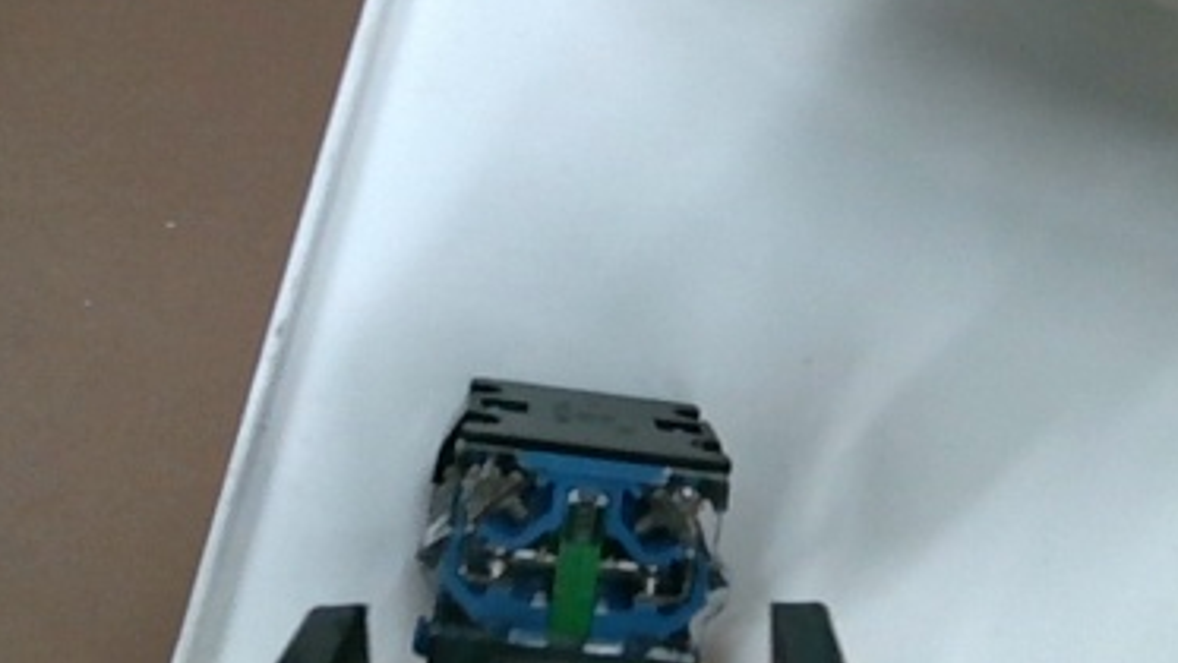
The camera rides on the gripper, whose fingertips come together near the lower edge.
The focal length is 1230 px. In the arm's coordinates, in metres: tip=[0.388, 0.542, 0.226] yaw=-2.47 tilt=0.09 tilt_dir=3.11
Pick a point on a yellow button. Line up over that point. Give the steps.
Yellow button: at (570, 601)
Going straight down, the gripper lands at: (567, 661)
Offset right in the image ≈ 0.001 m
Offset up in the image ≈ 0.016 m
Image right, in the arm's axes = (cos(yaw), sin(yaw)) = (cos(-2.47), sin(-2.47)) = (-0.783, -0.622)
Image up, in the arm's axes = (-sin(yaw), cos(yaw)) = (0.622, -0.783)
Move = offset right × image right + offset up × image up = 0.001 × (-0.783, -0.622) + 0.016 × (0.622, -0.783) = (0.009, -0.013) m
Target = tip + move = (0.388, 0.542) + (0.009, -0.013) = (0.397, 0.529) m
Length of the move = √(0.009² + (-0.013)²) = 0.016 m
Lined up before the move (within 0.02 m)? 0.016 < 0.02, so yes
